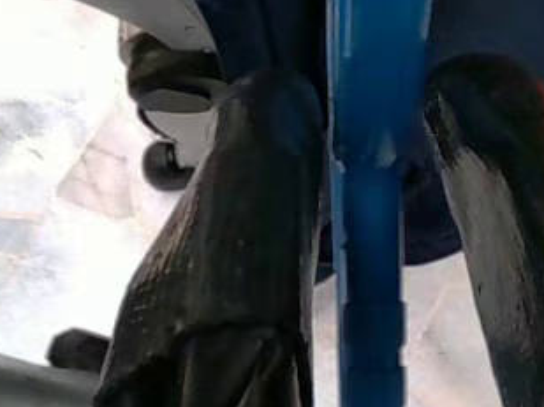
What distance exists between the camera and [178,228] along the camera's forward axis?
0.072 metres

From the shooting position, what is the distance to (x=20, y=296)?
80.8 cm

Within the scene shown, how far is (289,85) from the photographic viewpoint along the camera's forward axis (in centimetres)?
8.8

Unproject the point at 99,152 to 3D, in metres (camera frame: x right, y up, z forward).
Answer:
(-0.194, 0.059, 0.831)

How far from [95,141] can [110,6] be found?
0.502m

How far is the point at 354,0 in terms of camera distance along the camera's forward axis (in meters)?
0.084

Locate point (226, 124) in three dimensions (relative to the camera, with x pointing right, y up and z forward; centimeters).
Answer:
(-0.5, 0.9, 8.4)

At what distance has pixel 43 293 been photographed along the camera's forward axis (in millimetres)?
805

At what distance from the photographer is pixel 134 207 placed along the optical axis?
806 mm

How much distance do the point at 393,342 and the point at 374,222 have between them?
0.071 feet

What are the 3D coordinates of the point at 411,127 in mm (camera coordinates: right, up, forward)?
(20, 11, 98)

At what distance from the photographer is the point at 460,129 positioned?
8.1 centimetres

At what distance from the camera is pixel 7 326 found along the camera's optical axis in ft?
2.632

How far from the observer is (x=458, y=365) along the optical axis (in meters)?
0.691
